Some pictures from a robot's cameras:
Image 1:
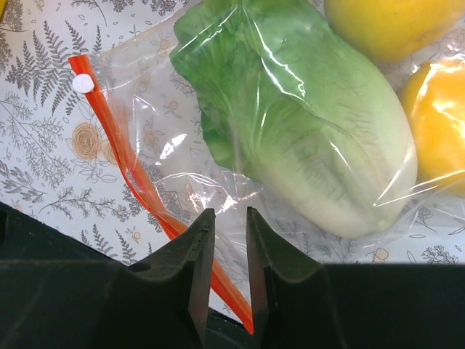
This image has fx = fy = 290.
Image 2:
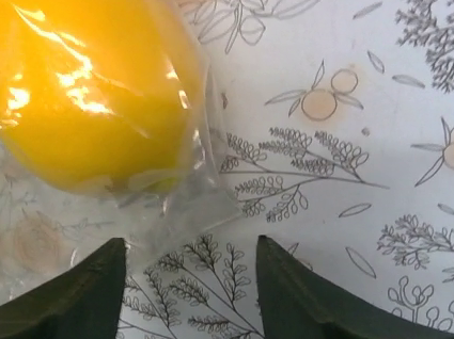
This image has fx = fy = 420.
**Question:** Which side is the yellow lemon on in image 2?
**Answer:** left

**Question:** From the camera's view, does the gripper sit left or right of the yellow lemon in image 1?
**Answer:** left

